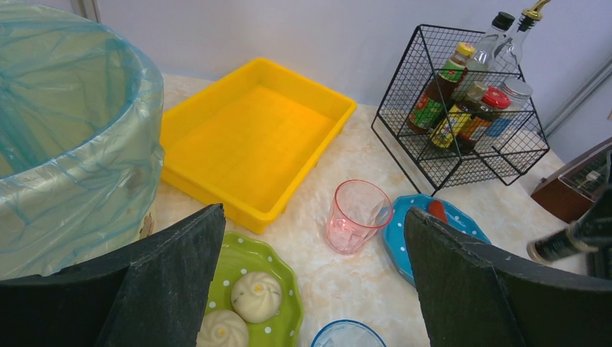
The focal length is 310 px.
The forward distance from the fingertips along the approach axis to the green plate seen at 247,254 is 0.10 m.
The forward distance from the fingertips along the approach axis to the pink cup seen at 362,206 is 0.19 m.
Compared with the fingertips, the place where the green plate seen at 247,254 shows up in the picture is lower.
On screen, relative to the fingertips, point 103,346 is lower.
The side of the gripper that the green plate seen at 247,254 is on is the left.
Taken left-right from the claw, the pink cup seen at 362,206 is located 0.08 m to the right.
